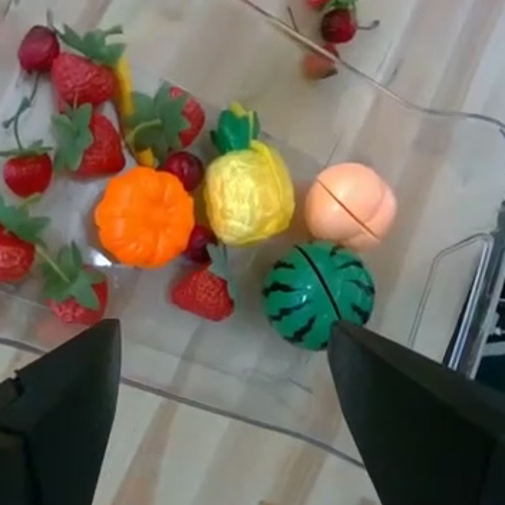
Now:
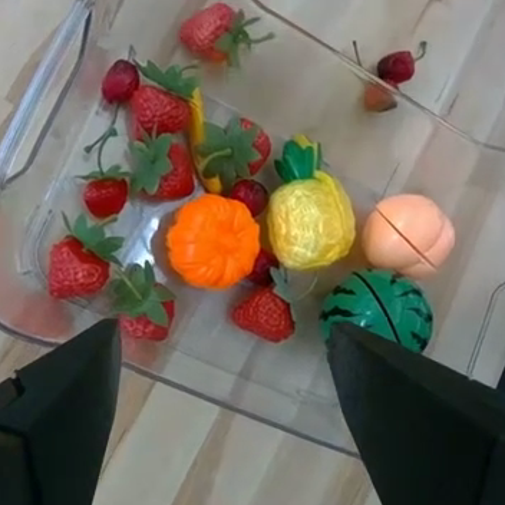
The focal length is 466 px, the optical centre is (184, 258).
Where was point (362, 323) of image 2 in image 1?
[304, 298]
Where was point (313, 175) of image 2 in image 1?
[249, 145]
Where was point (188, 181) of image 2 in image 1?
[117, 155]
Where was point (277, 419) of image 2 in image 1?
[224, 399]
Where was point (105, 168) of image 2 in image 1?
[26, 143]
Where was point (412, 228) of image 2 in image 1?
[353, 198]
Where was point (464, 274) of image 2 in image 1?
[410, 244]
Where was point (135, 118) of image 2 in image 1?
[56, 88]
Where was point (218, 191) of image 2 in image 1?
[152, 165]
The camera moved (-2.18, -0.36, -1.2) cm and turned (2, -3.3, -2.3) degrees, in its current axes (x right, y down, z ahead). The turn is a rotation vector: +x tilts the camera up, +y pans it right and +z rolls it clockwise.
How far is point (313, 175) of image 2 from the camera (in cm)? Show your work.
In image 1: (249, 145)
Lens distortion: small
Without the rotation = (249, 145) rotated by (-2, 3.3, 2.3) degrees = (280, 164)
Disparity in x = 280 − 313 = -33 px
Pixels from centre = 280 − 184 = 96 px
Depth = (focal length × move right − pixels from centre × move ahead) ÷ disparity = (466 × (-2.18) − 96 × (-1.2)) ÷ (-33) = (-1015.88 − (-115.2)) ÷ (-33) = -900.68 ÷ (-33) = 27.3 cm
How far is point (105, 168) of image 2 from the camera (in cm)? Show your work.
In image 1: (26, 143)
Lens distortion: small
Without the rotation = (26, 143) rotated by (-2, 3.3, 2.3) degrees = (61, 156)
Disparity in x = 61 − 105 = -44 px
Pixels from centre = 61 − 184 = -123 px
Depth = (focal length × move right − pixels from centre × move ahead) ÷ disparity = (466 × (-2.18) − (-123) × (-1.2)) ÷ (-44) = (-1015.88 − 147.6) ÷ (-44) = -1163.48 ÷ (-44) = 26.4 cm
